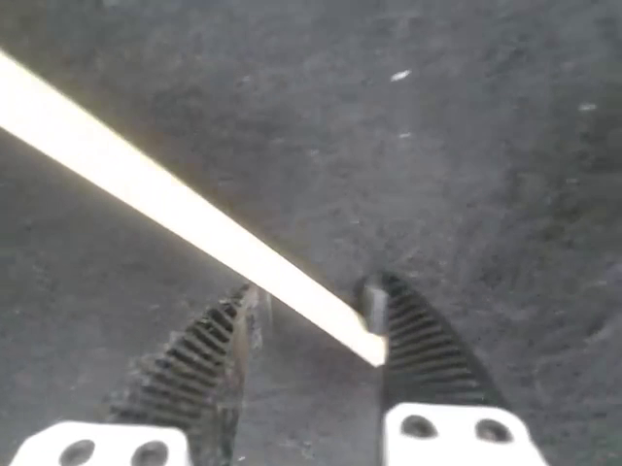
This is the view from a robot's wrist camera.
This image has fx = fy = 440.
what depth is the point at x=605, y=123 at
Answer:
9.2 centimetres
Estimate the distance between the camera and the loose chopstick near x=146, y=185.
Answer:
10.5 centimetres
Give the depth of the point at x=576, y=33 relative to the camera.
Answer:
8.3 centimetres
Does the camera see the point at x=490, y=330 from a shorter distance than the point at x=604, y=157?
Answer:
Nope
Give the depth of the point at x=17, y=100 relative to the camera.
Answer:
9.3 centimetres
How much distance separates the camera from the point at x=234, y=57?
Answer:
9.1 centimetres
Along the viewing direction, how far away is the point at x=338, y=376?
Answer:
14.1 centimetres
